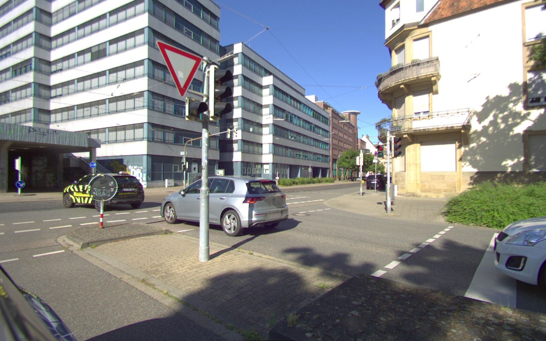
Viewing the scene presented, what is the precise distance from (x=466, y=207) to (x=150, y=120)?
3312 centimetres

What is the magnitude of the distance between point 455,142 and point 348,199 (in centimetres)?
732

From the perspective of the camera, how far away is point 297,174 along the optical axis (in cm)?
6753

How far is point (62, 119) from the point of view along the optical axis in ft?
141

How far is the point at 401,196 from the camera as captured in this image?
1985 centimetres

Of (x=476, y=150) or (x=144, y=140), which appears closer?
(x=476, y=150)

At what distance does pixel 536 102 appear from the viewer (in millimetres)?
15167

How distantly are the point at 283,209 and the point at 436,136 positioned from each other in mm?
15028

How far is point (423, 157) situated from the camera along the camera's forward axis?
61.3 feet

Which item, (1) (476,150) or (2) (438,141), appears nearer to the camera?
(1) (476,150)

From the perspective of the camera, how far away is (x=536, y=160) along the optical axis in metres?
15.1

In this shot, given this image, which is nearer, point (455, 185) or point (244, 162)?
point (455, 185)

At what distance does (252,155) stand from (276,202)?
4595cm

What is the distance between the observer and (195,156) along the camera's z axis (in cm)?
4103

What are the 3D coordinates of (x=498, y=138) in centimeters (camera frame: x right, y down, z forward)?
(1295, -172, 1601)

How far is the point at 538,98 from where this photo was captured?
18.1 metres

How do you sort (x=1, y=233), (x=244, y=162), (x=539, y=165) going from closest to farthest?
(x=1, y=233)
(x=539, y=165)
(x=244, y=162)

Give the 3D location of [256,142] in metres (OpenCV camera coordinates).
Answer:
(-2.35, -5.10, 54.21)

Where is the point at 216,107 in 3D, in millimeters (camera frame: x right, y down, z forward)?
(-841, -965, 4562)

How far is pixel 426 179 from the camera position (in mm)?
18320

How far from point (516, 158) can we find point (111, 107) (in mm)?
41200

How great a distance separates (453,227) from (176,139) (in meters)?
34.9

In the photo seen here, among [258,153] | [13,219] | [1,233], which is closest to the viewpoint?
[1,233]
